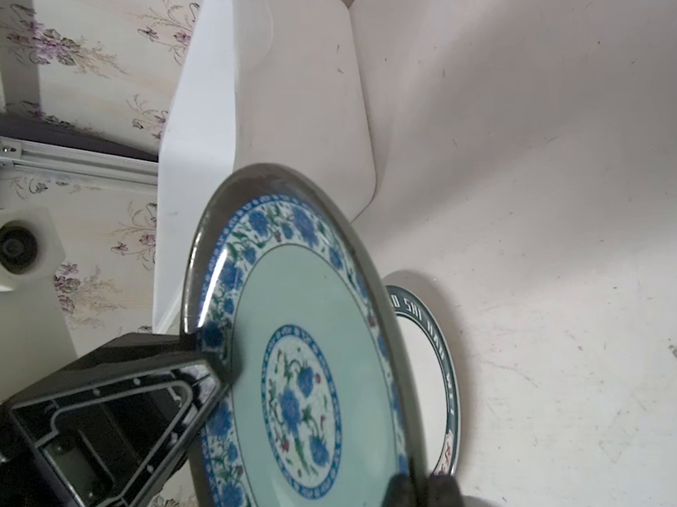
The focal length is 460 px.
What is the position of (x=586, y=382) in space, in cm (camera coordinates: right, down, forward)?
(14.2, 6.9, 24.4)

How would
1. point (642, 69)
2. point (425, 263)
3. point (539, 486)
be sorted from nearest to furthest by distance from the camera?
point (642, 69)
point (539, 486)
point (425, 263)

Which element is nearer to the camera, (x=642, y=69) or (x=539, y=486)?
(x=642, y=69)

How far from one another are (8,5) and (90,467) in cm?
67.0

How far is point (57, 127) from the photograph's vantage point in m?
0.891

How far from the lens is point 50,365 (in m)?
0.243

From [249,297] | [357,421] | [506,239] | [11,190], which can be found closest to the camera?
[357,421]

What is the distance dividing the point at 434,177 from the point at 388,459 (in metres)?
0.294

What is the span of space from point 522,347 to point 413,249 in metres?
0.140

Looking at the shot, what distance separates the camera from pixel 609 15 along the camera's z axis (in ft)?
0.800

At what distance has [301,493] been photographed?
159 mm

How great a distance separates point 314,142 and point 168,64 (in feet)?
1.427

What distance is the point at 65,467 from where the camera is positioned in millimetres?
200

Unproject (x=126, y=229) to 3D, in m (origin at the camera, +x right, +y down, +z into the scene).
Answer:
(-0.374, -0.043, 0.908)

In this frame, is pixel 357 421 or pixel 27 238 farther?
pixel 27 238

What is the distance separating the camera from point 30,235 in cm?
23.2

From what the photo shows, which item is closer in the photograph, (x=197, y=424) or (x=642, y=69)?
(x=197, y=424)

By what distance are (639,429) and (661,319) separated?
54mm

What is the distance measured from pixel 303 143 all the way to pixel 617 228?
0.263m

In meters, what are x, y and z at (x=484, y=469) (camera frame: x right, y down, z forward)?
(0.103, 0.140, 0.310)

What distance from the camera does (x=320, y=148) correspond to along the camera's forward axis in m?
0.416

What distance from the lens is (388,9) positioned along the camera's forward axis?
0.471 m

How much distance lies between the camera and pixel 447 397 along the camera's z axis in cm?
33.4
